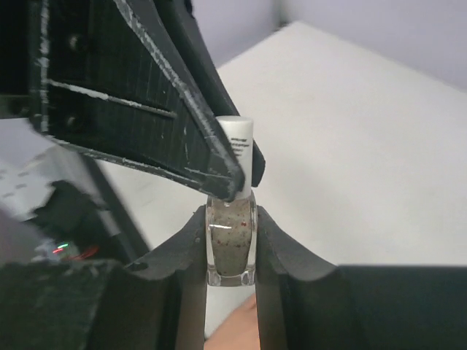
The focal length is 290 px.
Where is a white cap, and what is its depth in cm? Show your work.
Location: (237, 127)
Opposite edges: (234, 116), (250, 187)
Span in pixels = √((250 - 234)² + (187 - 116)²) = 73 px
Actual span ≈ 2.8 cm
Depth = focal length × actual span / span in pixels = 290 × 2.8 / 73 = 11.1 cm
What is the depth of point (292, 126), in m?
0.625
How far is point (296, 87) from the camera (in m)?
0.692
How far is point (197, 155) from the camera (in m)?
0.107
